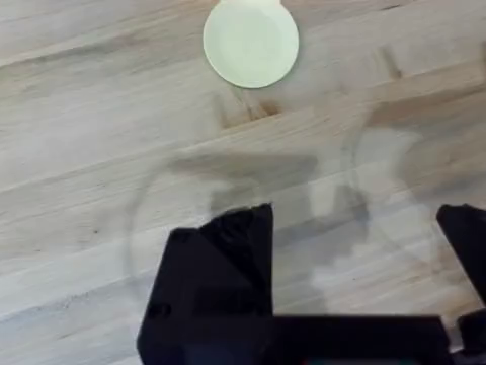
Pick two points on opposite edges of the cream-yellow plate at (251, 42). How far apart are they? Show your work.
Physical span ≈ 11.4 cm
Edge pixels: (204, 44), (299, 44)
Span in pixels = 299 - 204 = 95 px
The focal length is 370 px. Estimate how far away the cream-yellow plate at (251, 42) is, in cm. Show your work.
Distance = focal length × physical span / span in pixels = 370 × 11.4 / 95 = 44.4 cm
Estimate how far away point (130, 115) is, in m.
0.437
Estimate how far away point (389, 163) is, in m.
0.470
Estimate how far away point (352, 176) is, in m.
0.465
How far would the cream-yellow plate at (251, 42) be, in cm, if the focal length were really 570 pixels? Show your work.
Distance = focal length × physical span / span in pixels = 570 × 11.4 / 95 = 68.4 cm
